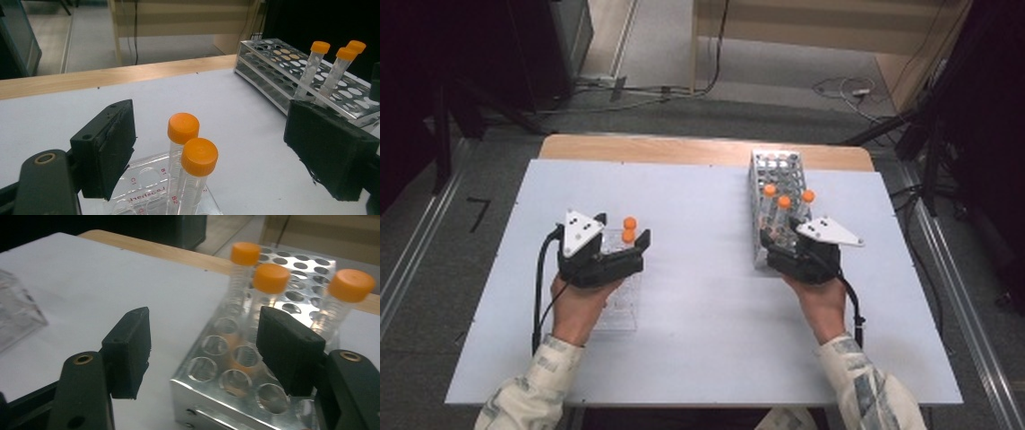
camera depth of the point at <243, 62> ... 40.3 centimeters.
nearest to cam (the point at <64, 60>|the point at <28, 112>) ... The point at <28, 112>.
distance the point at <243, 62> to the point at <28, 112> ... 38.1 centimeters.
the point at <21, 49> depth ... 123.8 centimeters.
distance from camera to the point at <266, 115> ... 33.8 centimeters.
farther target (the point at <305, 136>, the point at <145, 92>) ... The point at <145, 92>.
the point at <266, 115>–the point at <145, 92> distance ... 21.7 centimeters.
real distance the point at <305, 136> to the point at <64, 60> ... 213.1 centimeters.
